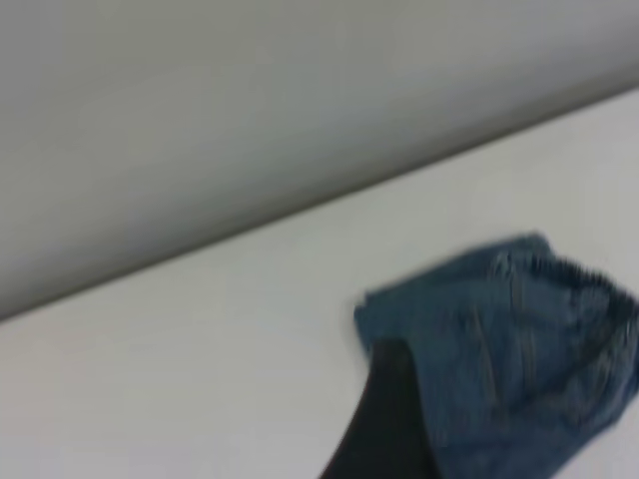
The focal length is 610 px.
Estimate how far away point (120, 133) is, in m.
0.61
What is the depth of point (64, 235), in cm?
69.7
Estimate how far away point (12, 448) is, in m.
0.64
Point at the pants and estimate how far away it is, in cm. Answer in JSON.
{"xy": [499, 349], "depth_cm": 59.8}
